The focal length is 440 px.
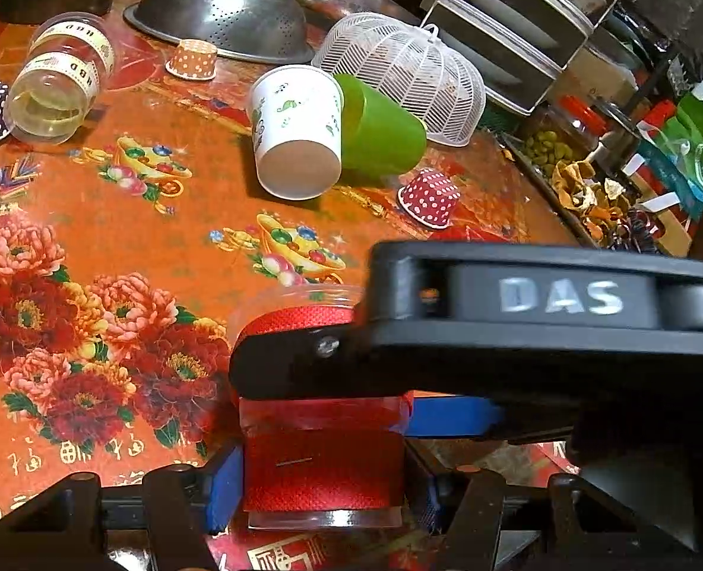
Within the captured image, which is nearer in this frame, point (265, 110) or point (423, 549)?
point (423, 549)

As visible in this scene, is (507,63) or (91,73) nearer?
(91,73)

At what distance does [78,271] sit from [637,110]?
1.21 m

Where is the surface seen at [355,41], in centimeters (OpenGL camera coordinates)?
(0.9, 27.9, -44.8)

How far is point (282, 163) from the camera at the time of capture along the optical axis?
0.26m

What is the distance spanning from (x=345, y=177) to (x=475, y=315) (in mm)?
302

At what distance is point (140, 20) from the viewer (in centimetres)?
41.2

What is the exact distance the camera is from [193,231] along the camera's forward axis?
23.7cm

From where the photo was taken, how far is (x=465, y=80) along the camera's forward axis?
46.2 centimetres

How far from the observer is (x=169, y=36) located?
406mm

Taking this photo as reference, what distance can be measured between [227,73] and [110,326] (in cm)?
32.3

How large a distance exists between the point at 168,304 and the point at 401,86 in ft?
1.18

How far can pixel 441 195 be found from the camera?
0.34 meters

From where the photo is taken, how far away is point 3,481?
0.11 m

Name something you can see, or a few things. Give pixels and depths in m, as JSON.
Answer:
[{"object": "white paper cup", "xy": [297, 138], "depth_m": 0.250}, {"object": "orange floral tablecloth", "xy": [97, 235], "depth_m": 0.205}, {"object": "green plastic cup", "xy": [382, 132], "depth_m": 0.312}]

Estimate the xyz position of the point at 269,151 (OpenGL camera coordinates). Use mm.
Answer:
(-47, 81, -252)

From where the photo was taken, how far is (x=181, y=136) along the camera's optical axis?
11.57 inches

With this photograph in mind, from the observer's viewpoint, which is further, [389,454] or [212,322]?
[212,322]
